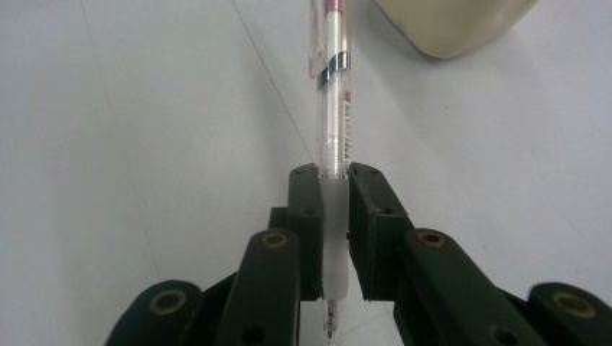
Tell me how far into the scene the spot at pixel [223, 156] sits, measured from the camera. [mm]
That's 171 mm.
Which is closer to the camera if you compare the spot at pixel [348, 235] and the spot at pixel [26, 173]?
The spot at pixel [348, 235].
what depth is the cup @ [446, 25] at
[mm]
Its depth is about 165 mm.
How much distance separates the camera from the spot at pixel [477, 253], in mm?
About 158 mm from the camera.
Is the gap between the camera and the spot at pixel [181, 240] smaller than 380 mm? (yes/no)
Yes.
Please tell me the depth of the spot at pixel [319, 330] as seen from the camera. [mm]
Its depth is about 142 mm.
